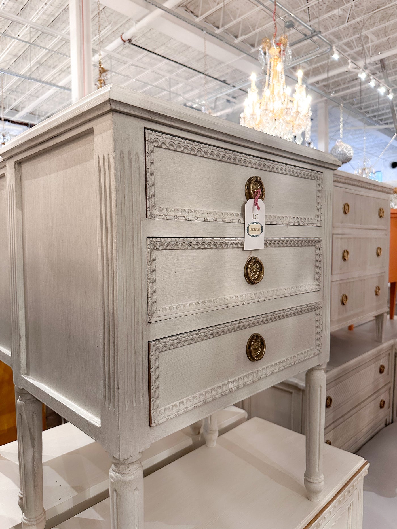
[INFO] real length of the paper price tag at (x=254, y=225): 9.6 cm
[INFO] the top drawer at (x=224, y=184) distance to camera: 88.0 cm
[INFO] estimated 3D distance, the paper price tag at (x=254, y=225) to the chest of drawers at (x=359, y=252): 88.1 cm
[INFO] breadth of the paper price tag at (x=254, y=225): 3.8 cm
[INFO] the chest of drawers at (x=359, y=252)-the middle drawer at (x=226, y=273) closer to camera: The middle drawer
